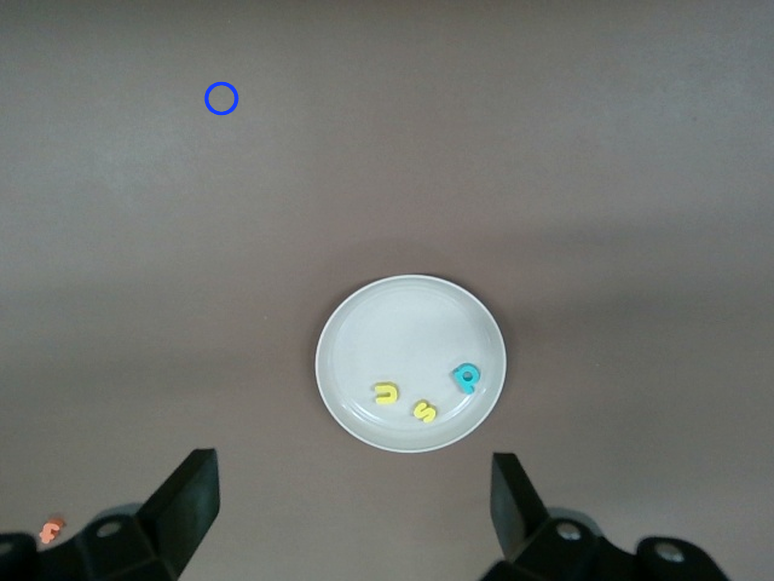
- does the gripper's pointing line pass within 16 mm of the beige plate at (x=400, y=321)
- no
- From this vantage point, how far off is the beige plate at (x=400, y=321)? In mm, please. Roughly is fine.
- 495 mm
